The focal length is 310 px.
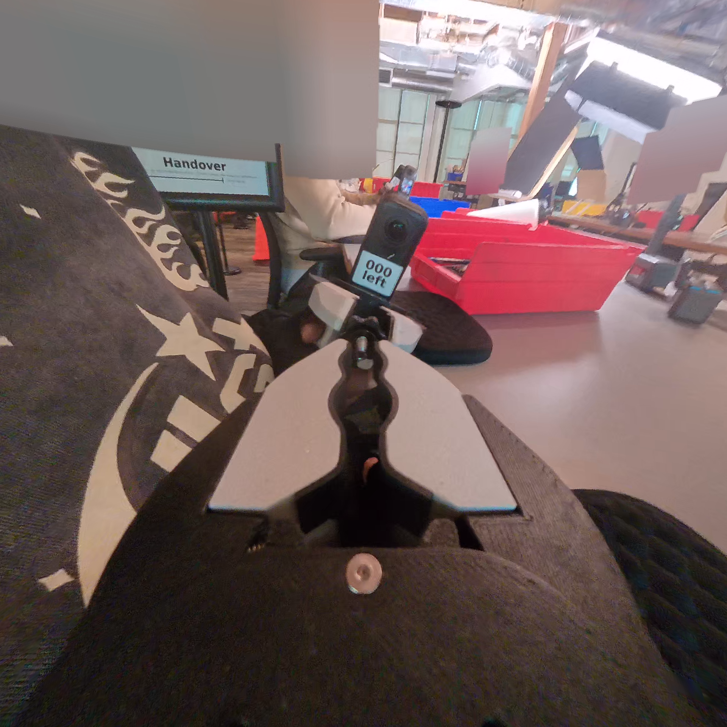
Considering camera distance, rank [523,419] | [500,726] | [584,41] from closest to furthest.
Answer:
[500,726] < [523,419] < [584,41]

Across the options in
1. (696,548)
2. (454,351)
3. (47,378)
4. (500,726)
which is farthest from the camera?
(454,351)

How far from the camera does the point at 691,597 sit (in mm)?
134

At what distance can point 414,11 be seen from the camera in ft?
15.29

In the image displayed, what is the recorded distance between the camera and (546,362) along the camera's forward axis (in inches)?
13.70

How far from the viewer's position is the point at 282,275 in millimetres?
1104

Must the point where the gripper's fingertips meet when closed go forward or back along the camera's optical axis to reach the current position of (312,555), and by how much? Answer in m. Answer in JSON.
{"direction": "back", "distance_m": 0.093}

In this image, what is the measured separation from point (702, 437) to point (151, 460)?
1.317 feet

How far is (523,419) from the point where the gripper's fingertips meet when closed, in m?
0.18

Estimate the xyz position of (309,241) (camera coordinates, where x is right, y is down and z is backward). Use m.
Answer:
(-0.183, -0.418, -1.041)

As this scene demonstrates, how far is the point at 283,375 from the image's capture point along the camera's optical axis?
103mm

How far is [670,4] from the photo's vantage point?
3.43 metres

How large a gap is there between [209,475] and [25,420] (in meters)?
0.10

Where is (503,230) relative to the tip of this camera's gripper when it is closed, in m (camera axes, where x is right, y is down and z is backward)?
(0.274, -0.253, -0.453)

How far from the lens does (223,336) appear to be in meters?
0.23

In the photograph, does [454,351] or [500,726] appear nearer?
[500,726]

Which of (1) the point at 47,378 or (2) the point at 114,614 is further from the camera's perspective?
(1) the point at 47,378

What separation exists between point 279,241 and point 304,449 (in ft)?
3.60

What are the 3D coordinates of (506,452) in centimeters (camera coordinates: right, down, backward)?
(3.6, 2.2, -7.7)

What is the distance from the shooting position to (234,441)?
78 mm

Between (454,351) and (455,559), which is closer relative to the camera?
(455,559)

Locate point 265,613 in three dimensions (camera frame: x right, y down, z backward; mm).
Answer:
(-14, 37, -45)

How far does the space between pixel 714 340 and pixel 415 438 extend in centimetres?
61.4

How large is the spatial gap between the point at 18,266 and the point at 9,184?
0.185 feet

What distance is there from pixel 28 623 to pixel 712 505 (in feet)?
1.12

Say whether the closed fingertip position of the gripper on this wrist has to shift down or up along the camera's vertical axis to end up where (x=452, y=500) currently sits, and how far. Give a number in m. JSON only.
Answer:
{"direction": "down", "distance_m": 0.037}

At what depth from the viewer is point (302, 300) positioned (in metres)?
1.10
